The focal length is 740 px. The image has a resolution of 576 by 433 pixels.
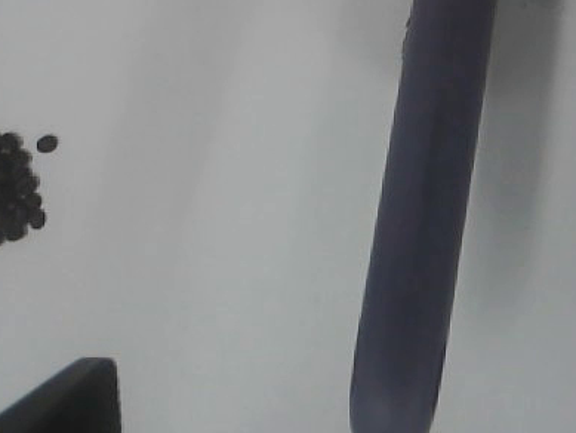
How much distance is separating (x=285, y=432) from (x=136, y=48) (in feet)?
0.669

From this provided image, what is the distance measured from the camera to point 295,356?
36.6 cm

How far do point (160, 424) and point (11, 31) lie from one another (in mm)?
211

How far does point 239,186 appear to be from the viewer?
0.370m

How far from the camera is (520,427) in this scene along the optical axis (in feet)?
1.129

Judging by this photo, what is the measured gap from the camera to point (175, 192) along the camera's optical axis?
1.235 ft

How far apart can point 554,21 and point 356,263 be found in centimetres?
14.7

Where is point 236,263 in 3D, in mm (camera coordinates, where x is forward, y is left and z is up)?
(371, 25, -23)

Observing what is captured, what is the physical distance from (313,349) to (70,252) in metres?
0.133

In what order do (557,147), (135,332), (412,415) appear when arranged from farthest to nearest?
(135,332), (557,147), (412,415)

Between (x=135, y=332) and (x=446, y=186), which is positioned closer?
(x=446, y=186)

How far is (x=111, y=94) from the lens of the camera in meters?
0.382

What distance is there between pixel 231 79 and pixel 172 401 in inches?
6.42

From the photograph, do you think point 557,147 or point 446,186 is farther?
point 557,147

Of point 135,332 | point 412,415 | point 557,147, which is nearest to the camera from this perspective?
point 412,415

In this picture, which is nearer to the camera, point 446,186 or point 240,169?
point 446,186

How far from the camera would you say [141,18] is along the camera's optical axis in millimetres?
378

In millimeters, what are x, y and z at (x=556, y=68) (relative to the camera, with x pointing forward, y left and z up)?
(337, -125, 69)

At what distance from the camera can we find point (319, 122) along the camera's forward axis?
361 millimetres

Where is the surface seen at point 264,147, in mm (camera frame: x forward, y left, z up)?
(367, 11, 34)

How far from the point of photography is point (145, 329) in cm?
38.2

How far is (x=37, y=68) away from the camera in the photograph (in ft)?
1.277

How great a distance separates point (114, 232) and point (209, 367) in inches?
3.26
